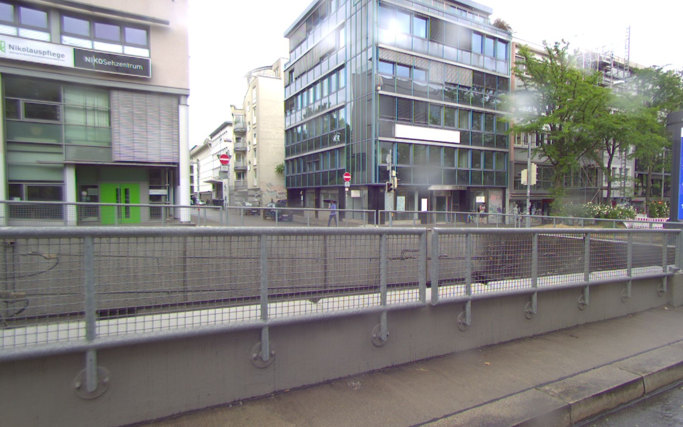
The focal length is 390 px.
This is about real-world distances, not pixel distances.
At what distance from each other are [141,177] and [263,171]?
32.0 metres

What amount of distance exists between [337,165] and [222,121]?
5290 cm

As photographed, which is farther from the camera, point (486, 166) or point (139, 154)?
point (486, 166)

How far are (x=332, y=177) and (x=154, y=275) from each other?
17539 mm

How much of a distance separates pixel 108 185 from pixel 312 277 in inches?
590

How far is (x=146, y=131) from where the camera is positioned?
20390 mm

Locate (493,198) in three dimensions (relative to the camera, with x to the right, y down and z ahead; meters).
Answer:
(13.54, -1.25, 34.28)

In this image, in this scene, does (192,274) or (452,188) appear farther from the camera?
(452,188)

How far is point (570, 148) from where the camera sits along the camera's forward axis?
33.0 meters

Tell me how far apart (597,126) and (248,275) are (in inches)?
1177

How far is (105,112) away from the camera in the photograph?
19770 millimetres

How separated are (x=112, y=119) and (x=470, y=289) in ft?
60.7

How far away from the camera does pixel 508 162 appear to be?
3478 centimetres

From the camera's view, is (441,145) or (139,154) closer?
(139,154)

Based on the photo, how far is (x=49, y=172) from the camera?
18653 mm

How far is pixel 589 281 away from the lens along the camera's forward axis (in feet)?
15.3

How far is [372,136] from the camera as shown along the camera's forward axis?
2702cm

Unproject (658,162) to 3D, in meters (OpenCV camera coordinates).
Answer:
(34.56, -5.39, 41.54)

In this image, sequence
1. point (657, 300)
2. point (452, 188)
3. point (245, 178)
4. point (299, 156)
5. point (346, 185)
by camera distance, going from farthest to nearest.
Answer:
1. point (245, 178)
2. point (299, 156)
3. point (452, 188)
4. point (346, 185)
5. point (657, 300)

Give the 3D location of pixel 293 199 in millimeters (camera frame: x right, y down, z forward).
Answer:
(-5305, -1510, 43374)

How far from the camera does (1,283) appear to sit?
8.32 meters

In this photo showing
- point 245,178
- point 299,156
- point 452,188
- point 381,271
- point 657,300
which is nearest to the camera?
point 657,300

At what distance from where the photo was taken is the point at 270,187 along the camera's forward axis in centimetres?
5406
